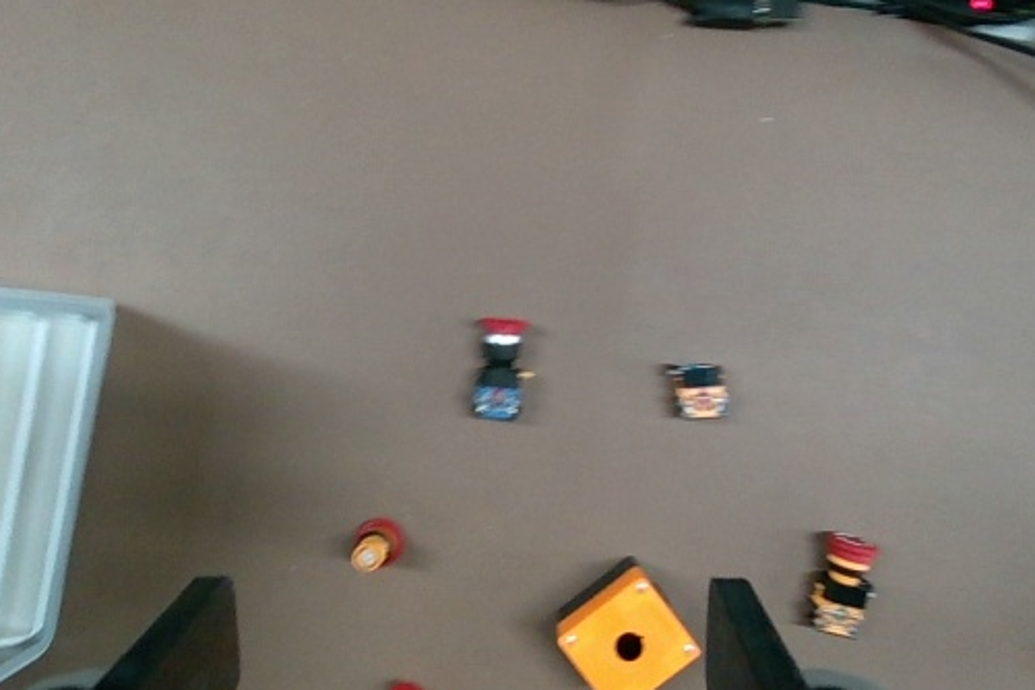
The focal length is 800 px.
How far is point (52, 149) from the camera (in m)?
0.646
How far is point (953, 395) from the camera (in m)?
0.649
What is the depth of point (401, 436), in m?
0.644
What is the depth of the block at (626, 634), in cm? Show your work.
Real size ≈ 8.1 cm
Edge pixels: (579, 670), (668, 603)
Apparent size = √((668 - 579)² + (670 - 603)²) = 111 px
Distance from the camera = focal length · real size / apparent size = 800 · 8.1 / 111 = 58.4 cm
